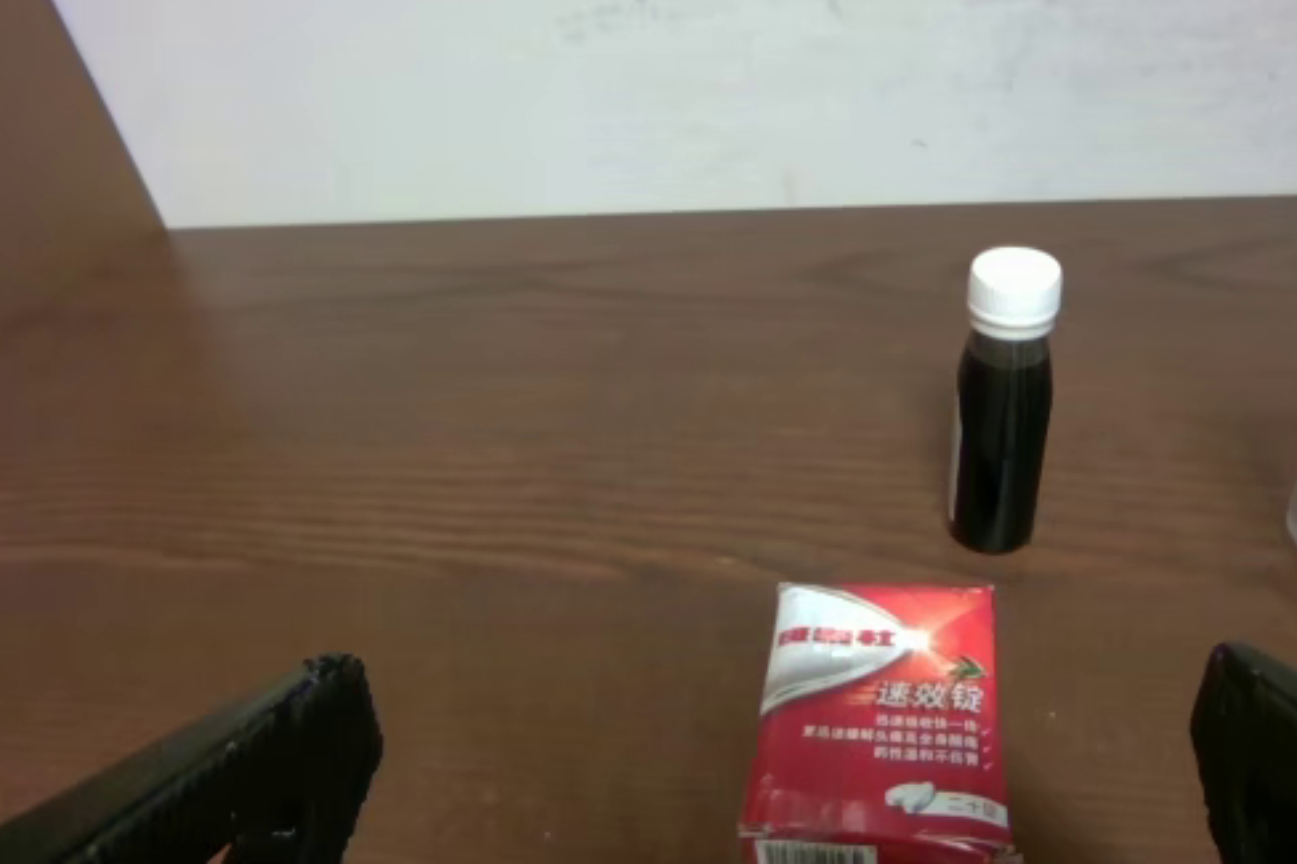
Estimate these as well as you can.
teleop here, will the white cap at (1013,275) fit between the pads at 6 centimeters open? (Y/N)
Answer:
Y
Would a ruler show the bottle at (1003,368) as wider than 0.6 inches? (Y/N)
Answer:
Y
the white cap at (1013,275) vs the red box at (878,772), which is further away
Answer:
The white cap lies farther out.
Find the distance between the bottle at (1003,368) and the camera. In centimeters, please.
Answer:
28.8 centimeters from the camera.
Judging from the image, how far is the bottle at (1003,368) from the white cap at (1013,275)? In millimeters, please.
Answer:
Best guess: 33 millimeters.
